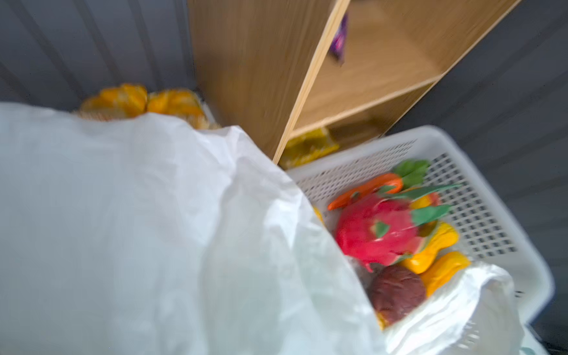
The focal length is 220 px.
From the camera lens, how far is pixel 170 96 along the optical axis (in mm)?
365

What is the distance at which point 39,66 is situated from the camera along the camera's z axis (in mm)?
280

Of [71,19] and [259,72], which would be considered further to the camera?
[71,19]

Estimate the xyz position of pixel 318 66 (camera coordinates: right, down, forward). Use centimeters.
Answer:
(2.4, -7.5, 15.5)

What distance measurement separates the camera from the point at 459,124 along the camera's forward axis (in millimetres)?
406

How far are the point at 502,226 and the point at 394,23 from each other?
35.1 centimetres

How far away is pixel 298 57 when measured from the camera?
0.156 metres

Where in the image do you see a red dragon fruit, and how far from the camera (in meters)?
(376, 234), 0.279 meters

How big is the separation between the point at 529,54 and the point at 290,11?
0.377 metres

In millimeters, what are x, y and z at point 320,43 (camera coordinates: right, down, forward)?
(23, -79, 137)

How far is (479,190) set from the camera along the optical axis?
348mm

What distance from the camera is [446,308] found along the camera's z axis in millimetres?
123

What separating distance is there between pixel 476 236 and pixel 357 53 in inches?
13.13

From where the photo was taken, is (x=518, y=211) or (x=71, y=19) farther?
(x=518, y=211)

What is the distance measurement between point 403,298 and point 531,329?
32.2cm

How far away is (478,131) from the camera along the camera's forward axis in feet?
1.270

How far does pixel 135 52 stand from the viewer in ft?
1.079
